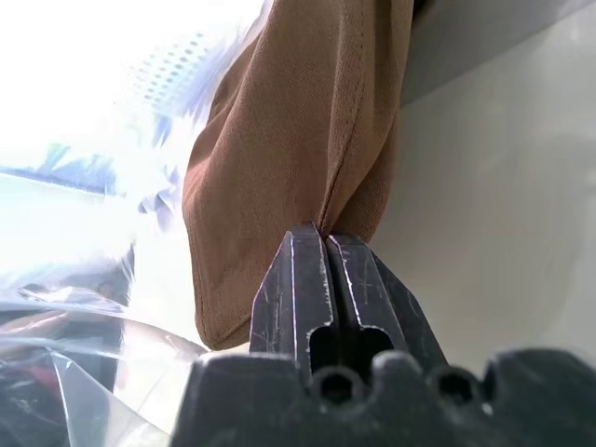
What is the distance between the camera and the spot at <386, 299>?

6.7cm

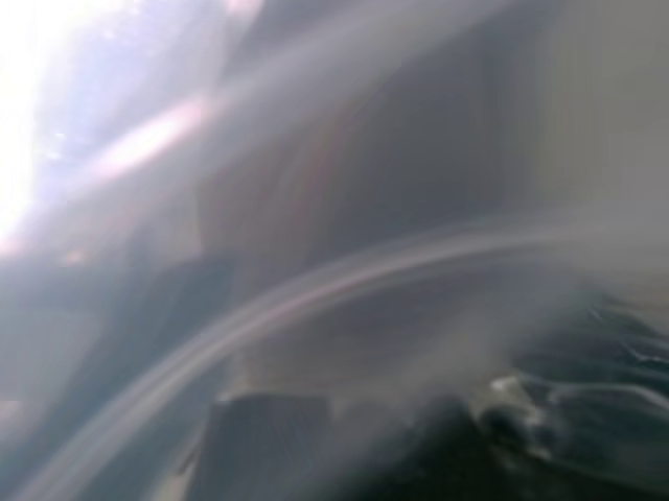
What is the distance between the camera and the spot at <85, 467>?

9.5cm

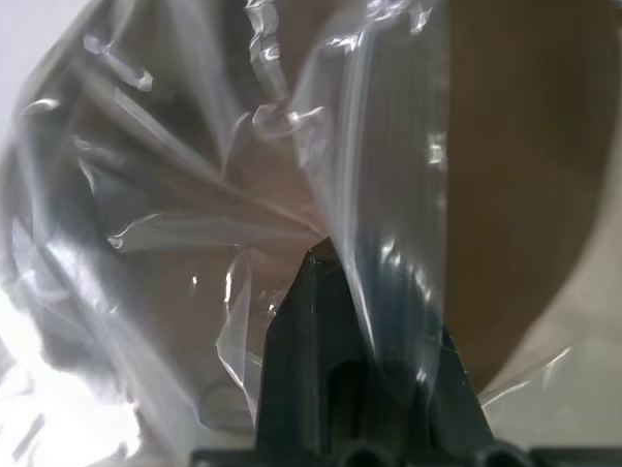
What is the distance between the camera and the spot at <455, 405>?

6.2cm

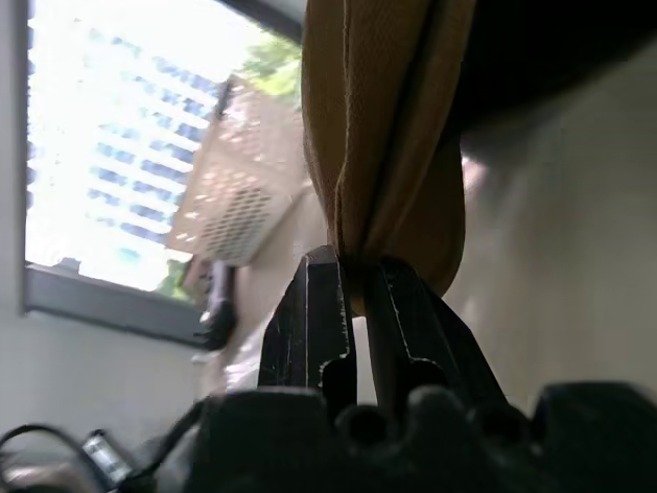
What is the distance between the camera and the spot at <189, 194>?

59.8cm

